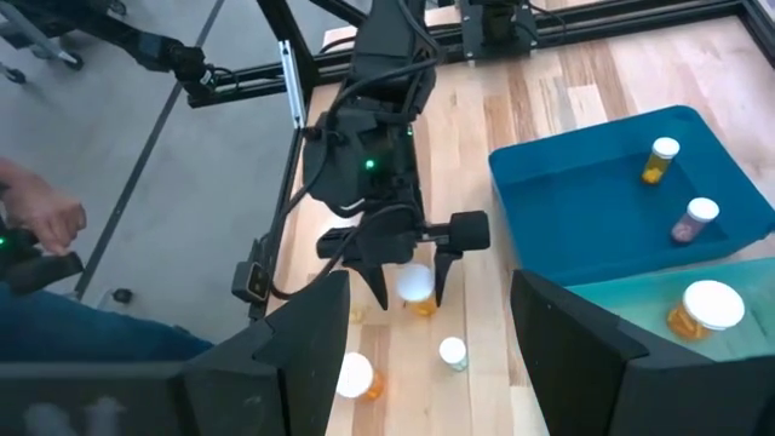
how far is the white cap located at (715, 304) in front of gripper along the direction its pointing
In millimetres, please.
216
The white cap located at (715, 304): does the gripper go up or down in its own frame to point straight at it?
down
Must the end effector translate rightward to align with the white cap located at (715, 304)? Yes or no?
Yes
